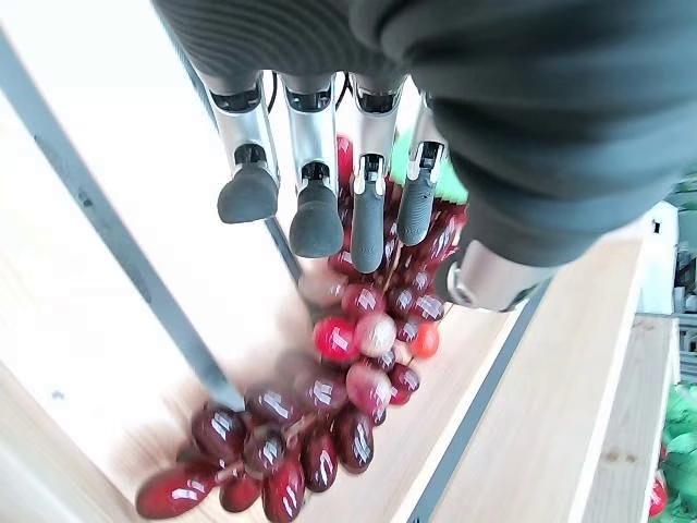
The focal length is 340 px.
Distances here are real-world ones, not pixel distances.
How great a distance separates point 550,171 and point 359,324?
0.604 feet

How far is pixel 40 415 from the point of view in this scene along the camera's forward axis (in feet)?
0.514

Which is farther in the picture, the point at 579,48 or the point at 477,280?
the point at 477,280

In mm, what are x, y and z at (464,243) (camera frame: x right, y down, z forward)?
(25, -9, 79)

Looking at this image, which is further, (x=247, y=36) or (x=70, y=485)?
(x=70, y=485)

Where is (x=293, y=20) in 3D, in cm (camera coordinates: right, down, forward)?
(-1.1, -4.8, 6.2)

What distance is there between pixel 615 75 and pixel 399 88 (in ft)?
0.312

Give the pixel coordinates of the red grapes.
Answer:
[328, 404]

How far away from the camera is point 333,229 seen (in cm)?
12.5

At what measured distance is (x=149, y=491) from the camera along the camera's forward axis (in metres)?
0.175

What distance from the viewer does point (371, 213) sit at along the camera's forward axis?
154 mm

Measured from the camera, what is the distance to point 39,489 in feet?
0.404

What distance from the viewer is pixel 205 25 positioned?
0.218ft

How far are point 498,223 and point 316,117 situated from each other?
9.0cm

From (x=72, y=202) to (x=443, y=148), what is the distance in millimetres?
179

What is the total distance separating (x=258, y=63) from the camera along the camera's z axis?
7.7cm

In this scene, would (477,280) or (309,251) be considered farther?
(309,251)

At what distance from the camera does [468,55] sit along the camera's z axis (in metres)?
0.047
